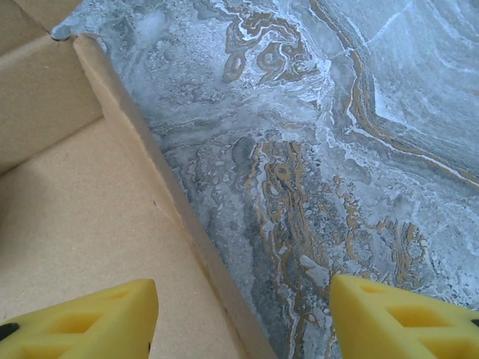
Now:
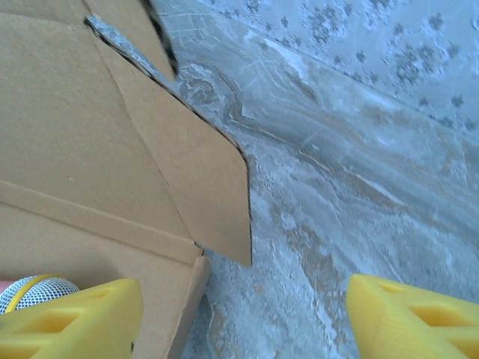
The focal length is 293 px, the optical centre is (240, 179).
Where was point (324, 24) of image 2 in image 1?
out of view
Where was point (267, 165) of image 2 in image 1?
[450, 255]
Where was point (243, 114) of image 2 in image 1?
[379, 111]
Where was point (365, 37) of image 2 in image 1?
out of view
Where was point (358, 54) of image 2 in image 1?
out of view
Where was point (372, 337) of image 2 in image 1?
on the gripper
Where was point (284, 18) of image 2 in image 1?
out of view
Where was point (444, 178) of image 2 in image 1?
out of view
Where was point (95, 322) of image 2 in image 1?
on the gripper
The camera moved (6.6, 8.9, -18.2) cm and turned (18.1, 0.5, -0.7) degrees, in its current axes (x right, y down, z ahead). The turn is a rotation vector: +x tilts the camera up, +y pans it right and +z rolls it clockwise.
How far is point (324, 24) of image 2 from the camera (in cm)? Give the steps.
Same point in image 1: out of view, so can't triangulate
Depth by eye ~ 35.3 cm
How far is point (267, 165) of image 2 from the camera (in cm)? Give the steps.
Same point in image 1: (450, 255)
Lens distortion: small
Without the rotation = (450, 255) rotated by (-18.1, -0.5, 0.7) degrees = (476, 369)
Shift in x = 476 - 267 = 209 px
Pixels from centre = 476 - 240 = 236 px
Depth = (focal length * move right - pixels from centre * move ahead) / shift = (293 * 6.6 - 236 * (-18.2)) / 209 = (1933.8 - (-4295.2)) / 209 = 6229 / 209 = 29.8 cm
